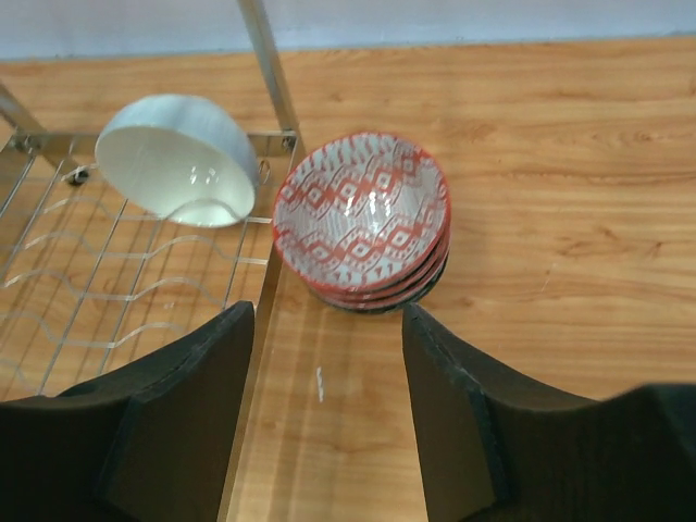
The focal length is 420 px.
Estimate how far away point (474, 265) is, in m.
0.364
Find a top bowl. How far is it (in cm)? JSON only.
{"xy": [361, 212], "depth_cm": 32.8}
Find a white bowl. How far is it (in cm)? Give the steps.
Position in the image: (172, 151)
Edges: (96, 141), (256, 173)
Span in the image = √((256 − 96)² + (173 − 141)²) = 163 px
Actual span ≈ 11.0 cm
Distance = focal length × actual span / span in the image = 420 × 11.0 / 163 = 28.3 cm
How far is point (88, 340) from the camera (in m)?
0.369
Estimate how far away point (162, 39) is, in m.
0.573
